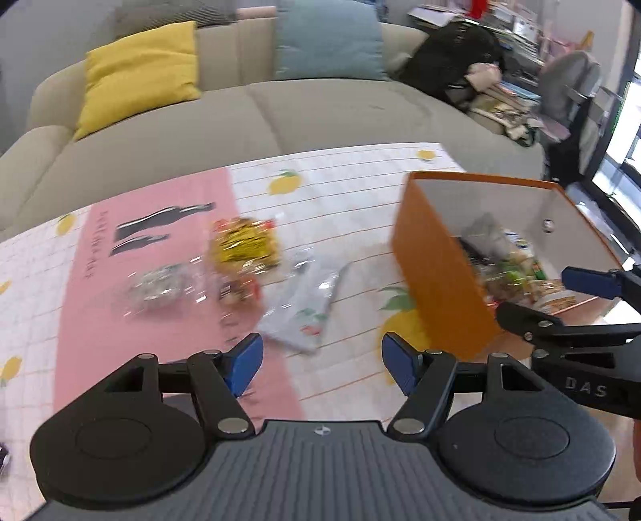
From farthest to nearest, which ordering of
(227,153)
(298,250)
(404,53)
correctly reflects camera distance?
(404,53) > (227,153) > (298,250)

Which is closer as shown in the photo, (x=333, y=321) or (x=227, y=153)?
(x=333, y=321)

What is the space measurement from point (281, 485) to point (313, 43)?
47.87 inches

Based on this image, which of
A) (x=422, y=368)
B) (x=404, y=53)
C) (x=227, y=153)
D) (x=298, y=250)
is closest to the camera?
(x=422, y=368)

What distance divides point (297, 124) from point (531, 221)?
22.20 inches

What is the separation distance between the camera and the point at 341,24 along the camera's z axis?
879 millimetres

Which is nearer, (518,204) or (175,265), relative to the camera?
(175,265)

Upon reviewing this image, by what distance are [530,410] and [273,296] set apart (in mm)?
306

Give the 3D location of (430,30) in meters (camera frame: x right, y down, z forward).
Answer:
(0.550, -1.212, 1.091)

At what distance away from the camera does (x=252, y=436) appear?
59mm

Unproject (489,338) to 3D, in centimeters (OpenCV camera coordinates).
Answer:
(13.0, 5.5, 20.2)

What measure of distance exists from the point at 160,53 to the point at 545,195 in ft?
3.726

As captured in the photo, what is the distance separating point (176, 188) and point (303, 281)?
12.68 inches

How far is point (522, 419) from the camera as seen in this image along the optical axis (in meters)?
0.053

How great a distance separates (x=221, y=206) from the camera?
1.465 feet

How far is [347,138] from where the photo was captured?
0.636 metres

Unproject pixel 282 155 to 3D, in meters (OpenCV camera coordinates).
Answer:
(-0.083, -0.236, 0.592)

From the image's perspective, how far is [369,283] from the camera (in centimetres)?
36.2

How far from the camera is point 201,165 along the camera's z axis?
541 mm

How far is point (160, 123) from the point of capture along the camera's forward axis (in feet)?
2.163

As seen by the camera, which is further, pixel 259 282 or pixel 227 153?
pixel 227 153

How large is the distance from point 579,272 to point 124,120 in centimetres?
108.1

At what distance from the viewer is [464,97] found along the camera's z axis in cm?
89.4
